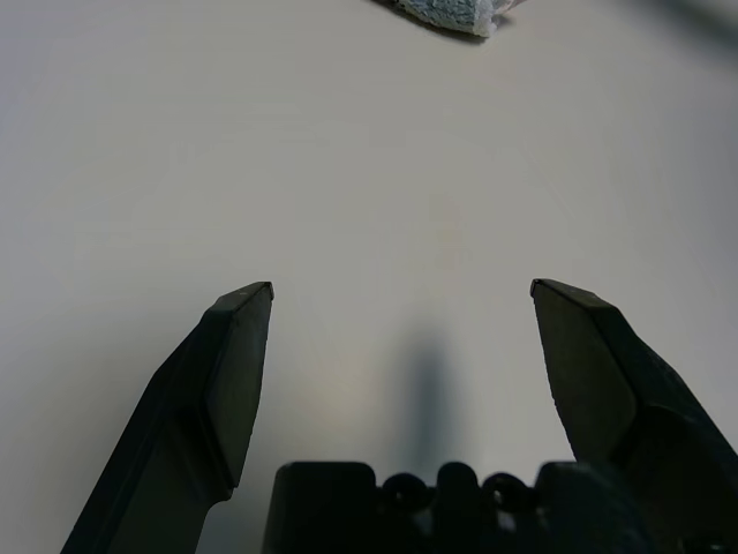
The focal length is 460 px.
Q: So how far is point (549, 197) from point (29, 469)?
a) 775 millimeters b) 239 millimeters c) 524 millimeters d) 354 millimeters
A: b
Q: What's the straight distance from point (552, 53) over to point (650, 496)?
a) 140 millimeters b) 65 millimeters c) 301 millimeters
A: c
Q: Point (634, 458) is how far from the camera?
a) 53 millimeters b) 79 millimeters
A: b
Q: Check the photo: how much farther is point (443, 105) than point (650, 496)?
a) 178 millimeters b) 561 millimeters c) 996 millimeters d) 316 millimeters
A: a
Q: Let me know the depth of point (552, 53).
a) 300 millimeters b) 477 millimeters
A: a
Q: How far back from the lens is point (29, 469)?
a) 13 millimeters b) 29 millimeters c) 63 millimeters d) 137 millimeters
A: d
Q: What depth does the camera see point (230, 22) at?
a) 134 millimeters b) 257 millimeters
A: b
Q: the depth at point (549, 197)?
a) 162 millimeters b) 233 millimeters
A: b
